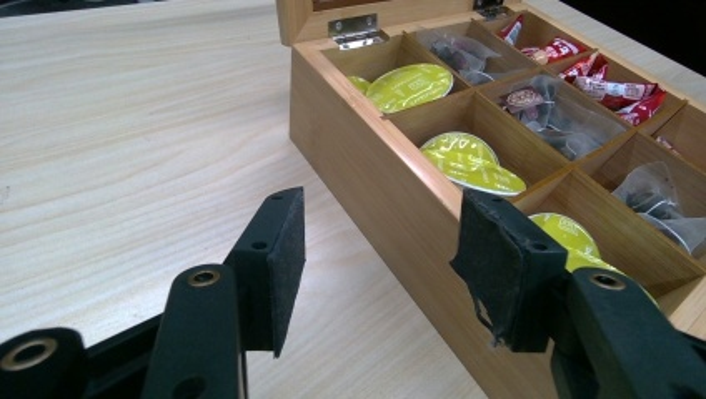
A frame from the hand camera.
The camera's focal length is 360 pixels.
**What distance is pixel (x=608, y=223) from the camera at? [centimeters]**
Close to 17.4cm.

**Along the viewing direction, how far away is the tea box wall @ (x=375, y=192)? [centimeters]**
Close to 19.6cm.

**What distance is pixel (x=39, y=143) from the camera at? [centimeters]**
Around 23.5cm.

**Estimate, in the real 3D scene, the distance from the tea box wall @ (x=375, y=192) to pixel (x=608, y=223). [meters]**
About 0.115m.

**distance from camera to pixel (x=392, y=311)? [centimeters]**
19.7cm from the camera.

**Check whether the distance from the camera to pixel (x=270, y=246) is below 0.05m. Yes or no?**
no

